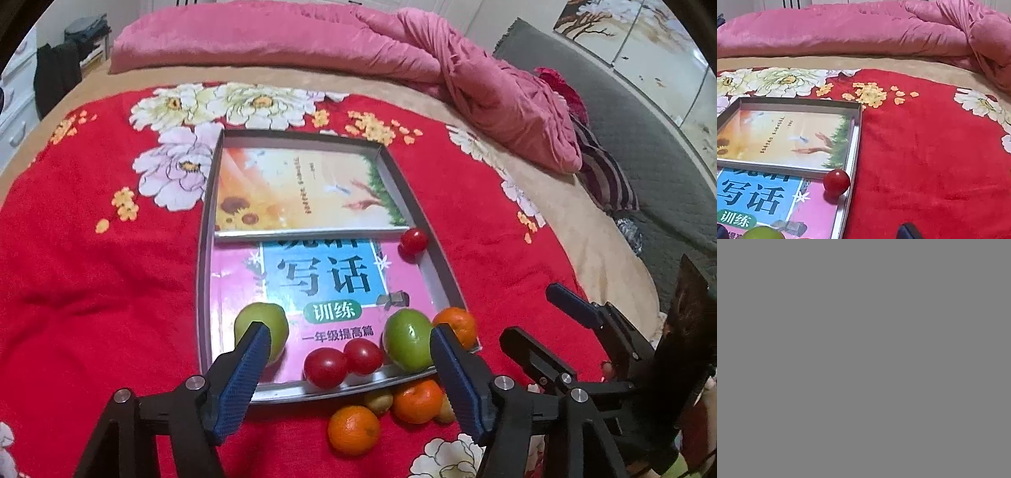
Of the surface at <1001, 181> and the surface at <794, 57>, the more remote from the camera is the surface at <794, 57>.
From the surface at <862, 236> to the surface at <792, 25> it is 75cm.
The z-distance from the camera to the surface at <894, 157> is 31cm.
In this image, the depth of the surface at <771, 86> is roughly 49cm.
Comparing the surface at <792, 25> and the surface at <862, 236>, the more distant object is the surface at <792, 25>.
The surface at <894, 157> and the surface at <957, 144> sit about 10cm from each other.
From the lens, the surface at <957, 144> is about 34cm away.
